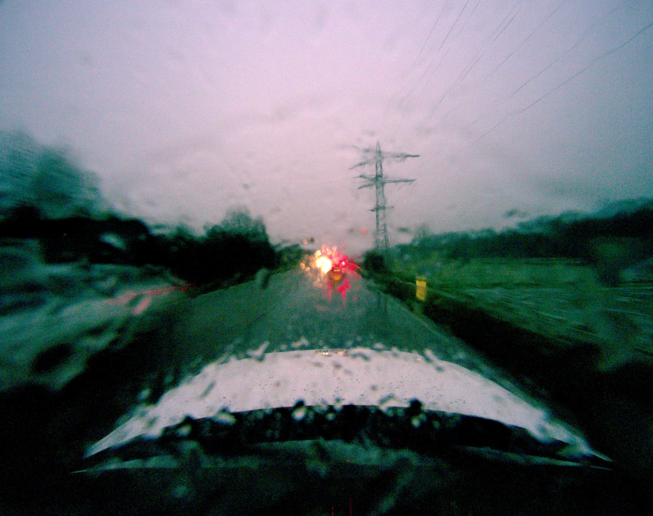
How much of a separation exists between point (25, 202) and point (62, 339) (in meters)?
14.0

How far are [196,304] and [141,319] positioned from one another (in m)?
1.52

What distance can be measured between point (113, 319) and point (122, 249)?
1249 centimetres

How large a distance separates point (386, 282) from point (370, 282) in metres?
1.19

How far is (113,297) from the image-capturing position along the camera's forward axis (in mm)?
3080

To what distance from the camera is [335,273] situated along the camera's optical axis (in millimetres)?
19691

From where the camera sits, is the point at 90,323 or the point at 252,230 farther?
the point at 252,230

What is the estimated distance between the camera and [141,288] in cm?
376

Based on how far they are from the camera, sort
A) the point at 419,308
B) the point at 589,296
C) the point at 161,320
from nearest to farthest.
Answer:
1. the point at 161,320
2. the point at 419,308
3. the point at 589,296

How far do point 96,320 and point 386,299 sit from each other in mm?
8021

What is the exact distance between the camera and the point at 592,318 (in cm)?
1299

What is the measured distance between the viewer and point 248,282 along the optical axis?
16214 mm

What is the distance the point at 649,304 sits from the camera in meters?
16.1

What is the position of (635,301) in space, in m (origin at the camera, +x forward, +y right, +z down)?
(17.10, 21.35, 3.08)

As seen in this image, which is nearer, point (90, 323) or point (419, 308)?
point (90, 323)

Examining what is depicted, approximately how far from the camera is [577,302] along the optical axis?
1699 cm

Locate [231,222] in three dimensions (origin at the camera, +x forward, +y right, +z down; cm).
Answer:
(3556, -1447, -486)

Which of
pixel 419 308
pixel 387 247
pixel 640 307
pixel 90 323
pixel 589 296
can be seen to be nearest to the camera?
pixel 90 323

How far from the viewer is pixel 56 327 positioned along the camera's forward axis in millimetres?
2532

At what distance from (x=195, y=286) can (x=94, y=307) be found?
2.12 metres

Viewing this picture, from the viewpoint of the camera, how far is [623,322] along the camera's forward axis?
12.1 m

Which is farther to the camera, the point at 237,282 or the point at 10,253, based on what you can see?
the point at 237,282

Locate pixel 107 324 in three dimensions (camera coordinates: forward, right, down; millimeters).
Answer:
(3073, -2815, 844)
